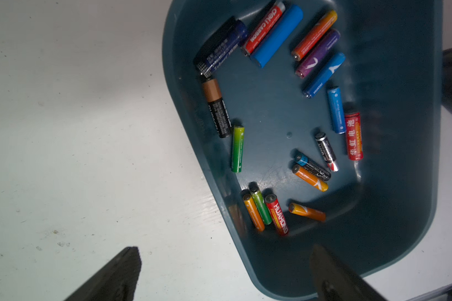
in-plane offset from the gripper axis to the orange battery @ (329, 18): 84 mm to the right and 110 mm up
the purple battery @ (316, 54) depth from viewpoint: 158 mm
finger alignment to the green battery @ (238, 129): 10 mm to the right and 27 mm up
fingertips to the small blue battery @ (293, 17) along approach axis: 112 mm
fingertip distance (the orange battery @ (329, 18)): 182 mm
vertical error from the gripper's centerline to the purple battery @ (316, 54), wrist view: 85 mm up
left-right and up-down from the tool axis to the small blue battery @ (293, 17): 52 mm to the right and 110 mm up
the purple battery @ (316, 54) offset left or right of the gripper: 76 mm to the right
